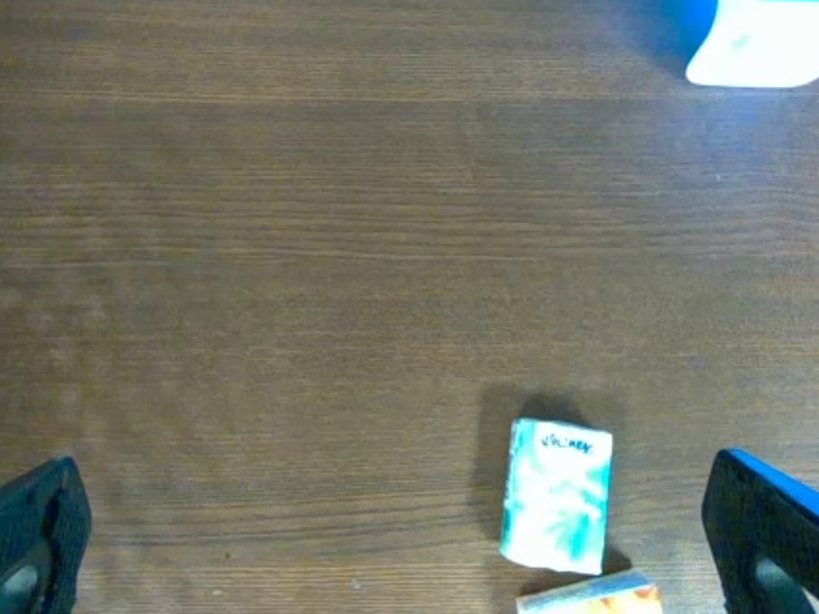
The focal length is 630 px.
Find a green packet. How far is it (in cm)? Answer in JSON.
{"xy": [556, 500], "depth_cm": 34.0}
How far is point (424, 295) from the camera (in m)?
0.388
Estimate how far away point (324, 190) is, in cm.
39.9
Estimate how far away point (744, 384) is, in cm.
38.2
